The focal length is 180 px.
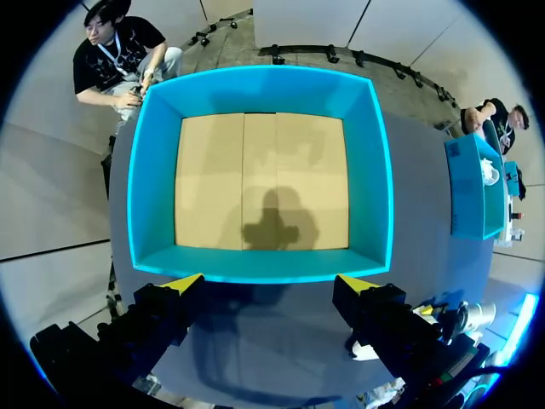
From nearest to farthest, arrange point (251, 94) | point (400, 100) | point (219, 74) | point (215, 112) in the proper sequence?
point (219, 74)
point (251, 94)
point (215, 112)
point (400, 100)

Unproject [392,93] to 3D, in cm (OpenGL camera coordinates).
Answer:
(114.6, 108.2, -113.6)

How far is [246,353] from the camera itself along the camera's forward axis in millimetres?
342

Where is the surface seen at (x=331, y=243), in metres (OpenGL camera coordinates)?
(0.121, -0.069, -0.339)

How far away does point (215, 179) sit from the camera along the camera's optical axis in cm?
33.8

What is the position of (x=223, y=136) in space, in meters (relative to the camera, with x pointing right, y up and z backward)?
(-0.096, 0.146, -0.337)

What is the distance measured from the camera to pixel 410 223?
34.8 cm

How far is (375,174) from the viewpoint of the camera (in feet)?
0.781

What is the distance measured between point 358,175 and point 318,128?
5.15 inches

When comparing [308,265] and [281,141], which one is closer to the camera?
[308,265]

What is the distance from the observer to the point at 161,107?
248 mm

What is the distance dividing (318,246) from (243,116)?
30.5 centimetres

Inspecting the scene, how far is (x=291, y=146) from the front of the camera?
13.37 inches

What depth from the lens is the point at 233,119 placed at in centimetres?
33.7

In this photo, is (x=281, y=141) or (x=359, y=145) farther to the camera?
(x=281, y=141)

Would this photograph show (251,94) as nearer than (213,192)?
Yes

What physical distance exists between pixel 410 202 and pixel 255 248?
0.383m

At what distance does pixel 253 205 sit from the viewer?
339 millimetres

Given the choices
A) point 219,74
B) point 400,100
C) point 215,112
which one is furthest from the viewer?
point 400,100

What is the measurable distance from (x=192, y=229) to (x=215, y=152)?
16.1cm

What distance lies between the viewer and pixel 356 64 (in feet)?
3.732

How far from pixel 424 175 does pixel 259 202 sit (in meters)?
0.444

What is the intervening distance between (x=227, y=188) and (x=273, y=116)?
0.177 meters
